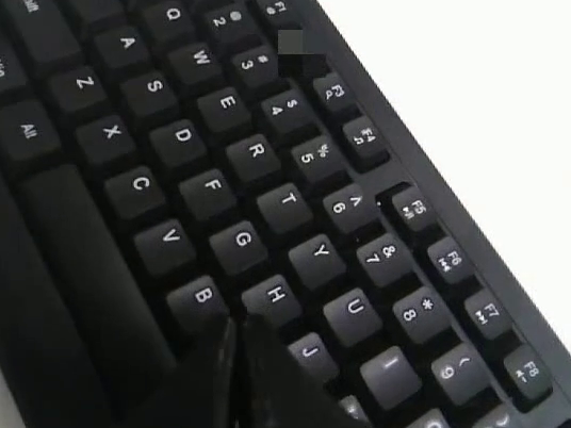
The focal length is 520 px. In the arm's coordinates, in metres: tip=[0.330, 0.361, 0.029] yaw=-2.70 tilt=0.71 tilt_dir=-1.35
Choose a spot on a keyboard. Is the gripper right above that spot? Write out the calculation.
Keyboard: pixel (150, 167)
Spot straight below the gripper: (220, 385)
Error right in the image ≈ -0.022 m
Error up in the image ≈ 0.063 m
Image right, in the arm's axes = (cos(yaw), sin(yaw)) = (cos(-2.70), sin(-2.70)) = (-0.904, -0.427)
Image up, in the arm's axes = (-sin(yaw), cos(yaw)) = (0.427, -0.904)
Move = error right × image right + error up × image up = -0.022 × (-0.904, -0.427) + 0.063 × (0.427, -0.904) = (0.047, -0.048) m
Goal = tip + move = (0.330, 0.361) + (0.047, -0.048) = (0.377, 0.313) m
Length of the move = √(0.047² + (-0.048)²) = 0.067 m
Lined up (within 0.02 m)? 0.067 ≥ 0.02, so no
